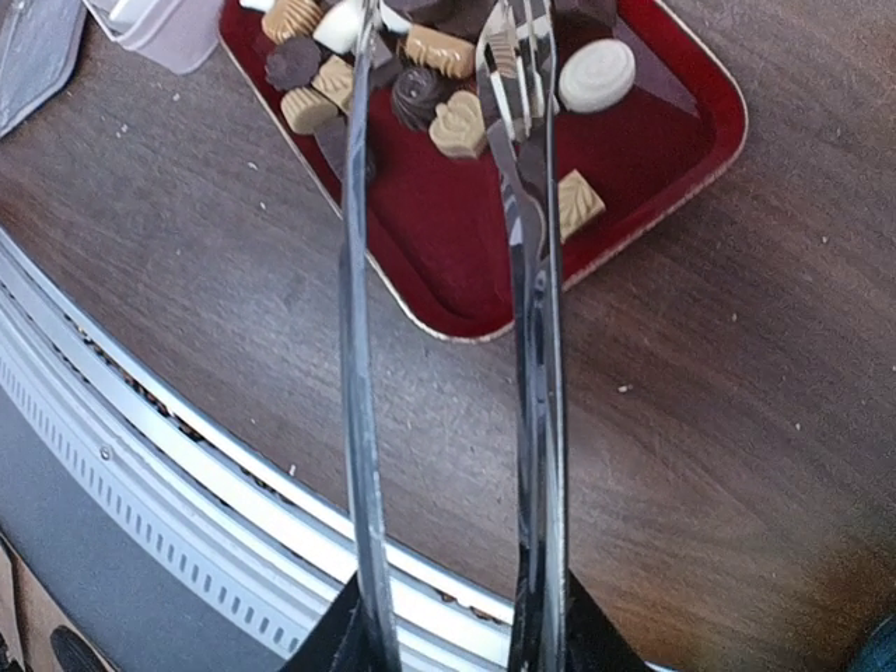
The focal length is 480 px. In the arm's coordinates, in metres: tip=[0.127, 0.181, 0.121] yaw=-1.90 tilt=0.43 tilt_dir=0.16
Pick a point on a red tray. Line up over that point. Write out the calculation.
Red tray: pixel (648, 153)
Where the gripper would land: (517, 445)
Offset right in the picture ≈ 0.060 m
Offset up in the picture ≈ 0.126 m
Picture right, in the arm's axes = (cos(yaw), sin(yaw)) = (cos(-1.90), sin(-1.90)) = (-0.323, -0.946)
Picture up, in the arm's axes = (-sin(yaw), cos(yaw)) = (0.946, -0.323)
Move = offset right × picture right + offset up × picture up = 0.060 × (-0.323, -0.946) + 0.126 × (0.946, -0.323) = (0.100, -0.097) m
Goal = tip + move = (0.127, 0.181) + (0.100, -0.097) = (0.227, 0.084) m
Distance to move = √(0.100² + (-0.097)²) = 0.139 m
Already lined up (within 0.02 m)? 0.139 ≥ 0.02, so no
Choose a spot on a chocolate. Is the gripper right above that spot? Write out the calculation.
Chocolate: pixel (417, 90)
Where the gripper would land: (517, 445)
Offset right in the picture ≈ -0.035 m
Offset up in the picture ≈ 0.153 m
Picture right, in the arm's axes = (cos(yaw), sin(yaw)) = (cos(-1.90), sin(-1.90)) = (-0.323, -0.946)
Picture up, in the arm's axes = (-sin(yaw), cos(yaw)) = (0.946, -0.323)
Move = offset right × picture right + offset up × picture up = -0.035 × (-0.323, -0.946) + 0.153 × (0.946, -0.323) = (0.156, -0.016) m
Goal = tip + move = (0.127, 0.181) + (0.156, -0.016) = (0.283, 0.165) m
Distance to move = √(0.156² + (-0.016)²) = 0.157 m
Lined up (within 0.02 m)? 0.157 ≥ 0.02, so no
